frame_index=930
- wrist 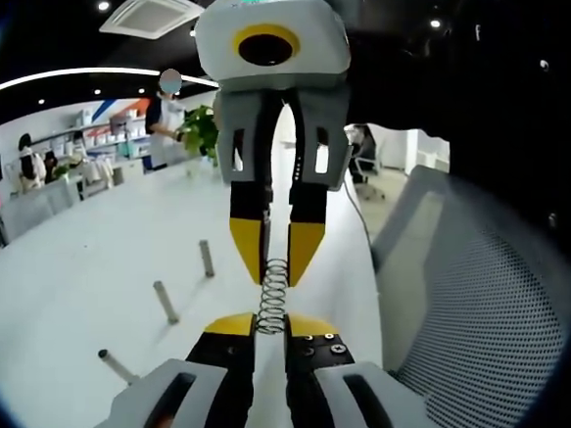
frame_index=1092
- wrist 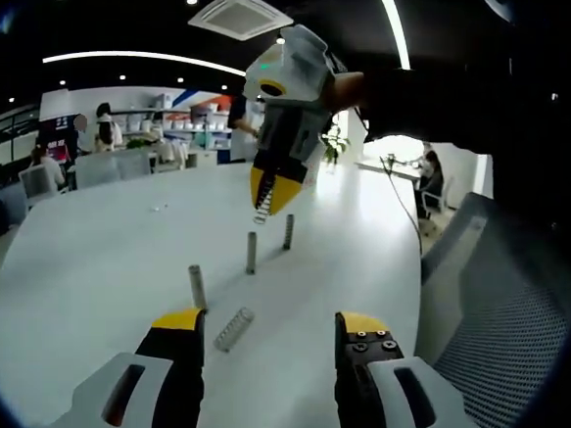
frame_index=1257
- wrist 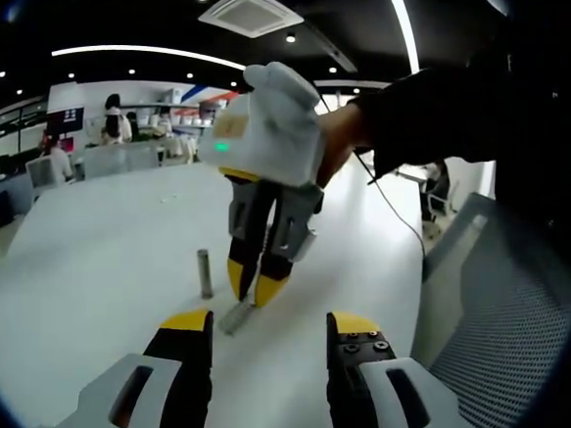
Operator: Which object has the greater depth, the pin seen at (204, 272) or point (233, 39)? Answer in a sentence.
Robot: Out of the pin seen at (204, 272) and point (233, 39), the one further from the camera is point (233, 39).
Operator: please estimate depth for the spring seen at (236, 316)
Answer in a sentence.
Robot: The camera sees the spring seen at (236, 316) at a depth of 184 mm.
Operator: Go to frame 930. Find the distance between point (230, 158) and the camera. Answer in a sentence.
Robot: The image puts point (230, 158) at a depth of 119 mm.
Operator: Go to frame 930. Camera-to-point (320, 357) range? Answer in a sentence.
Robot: The depth of point (320, 357) is 62 mm.
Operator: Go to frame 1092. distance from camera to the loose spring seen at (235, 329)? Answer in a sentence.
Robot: In camera coordinates, the loose spring seen at (235, 329) has a depth of 177 mm.
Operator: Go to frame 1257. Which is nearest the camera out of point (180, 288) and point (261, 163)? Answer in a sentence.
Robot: Between point (180, 288) and point (261, 163), the one closer to the camera is point (261, 163).
